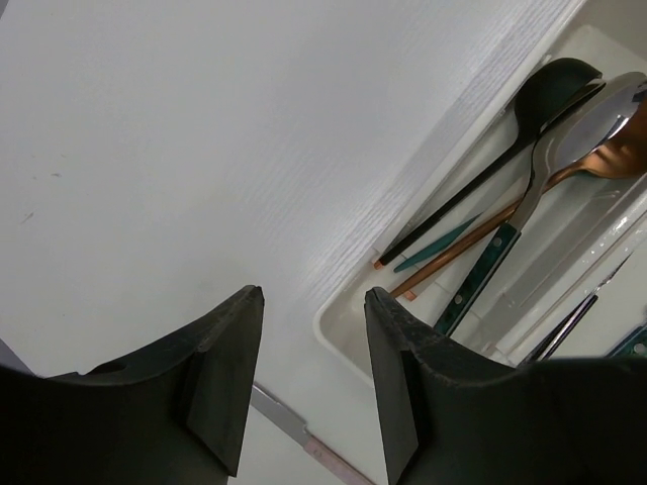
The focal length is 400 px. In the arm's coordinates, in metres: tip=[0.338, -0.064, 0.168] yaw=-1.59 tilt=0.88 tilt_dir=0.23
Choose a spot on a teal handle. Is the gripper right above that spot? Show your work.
Teal handle: at (506, 236)
Spot straight below the gripper: (361, 268)
Offset right in the image: about 0.084 m
Offset up in the image: about 0.019 m
Image right, in the arm's axes = (cos(yaw), sin(yaw)) = (cos(-1.59), sin(-1.59)) = (-0.019, -1.000)
Image up, in the arm's axes = (-sin(yaw), cos(yaw)) = (1.000, -0.019)
Move = offset right * image right + offset up * image up = 0.084 * (-0.019, -1.000) + 0.019 * (1.000, -0.019) = (0.017, -0.084) m
Goal = tip + move = (0.338, -0.064) + (0.017, -0.084) = (0.355, -0.148) m
Length of the move = sqrt(0.017^2 + (-0.084)^2) = 0.086 m
Lined up (within 0.02 m)? 0.086 >= 0.02, so no
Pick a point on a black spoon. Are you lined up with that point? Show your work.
Black spoon: at (549, 90)
Spot straight below the gripper: (361, 268)
Offset right in the image: about 0.104 m
Offset up in the image: about 0.100 m
Image right, in the arm's axes = (cos(yaw), sin(yaw)) = (cos(-1.59), sin(-1.59)) = (-0.019, -1.000)
Image up, in the arm's axes = (-sin(yaw), cos(yaw)) = (1.000, -0.019)
Move = offset right * image right + offset up * image up = 0.104 * (-0.019, -1.000) + 0.100 * (1.000, -0.019) = (0.098, -0.106) m
Goal = tip + move = (0.338, -0.064) + (0.098, -0.106) = (0.436, -0.170) m
Length of the move = sqrt(0.098^2 + (-0.106)^2) = 0.144 m
Lined up (within 0.02 m)? 0.144 >= 0.02, so no
